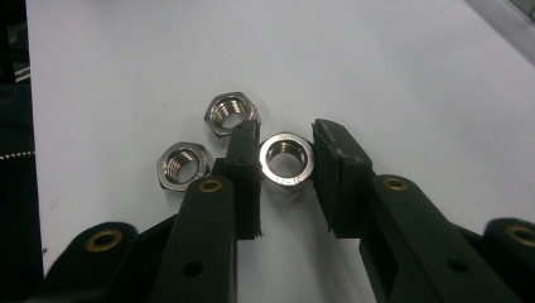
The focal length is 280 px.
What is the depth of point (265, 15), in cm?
15.1
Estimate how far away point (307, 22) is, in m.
0.145
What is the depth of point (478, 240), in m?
0.062
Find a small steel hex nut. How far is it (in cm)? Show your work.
Location: (231, 104)
Endpoints: (210, 127), (250, 101)
Apparent size = √((250 − 210)² + (127 − 101)²) = 48 px
Real size ≈ 2.0 cm
Depth = focal length × real size / apparent size = 280 × 2.0 / 48 = 11.7 cm
